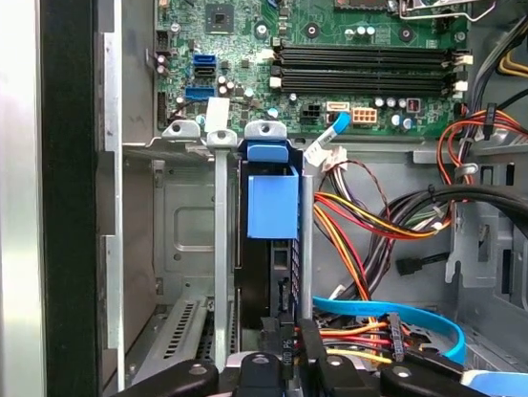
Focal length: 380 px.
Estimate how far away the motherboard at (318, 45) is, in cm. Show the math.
Actual span ~ 24.0 cm
Opposite edges: (156, 43), (463, 48)
Apparent span = sqrt((463 - 156)**2 + (48 - 43)**2) = 307 px
Distance from the camera = focal length * actual span / apparent span = 380 * 24.0 / 307 = 29.7 cm
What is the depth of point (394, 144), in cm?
30.9
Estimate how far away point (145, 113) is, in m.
0.27
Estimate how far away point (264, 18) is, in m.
0.29
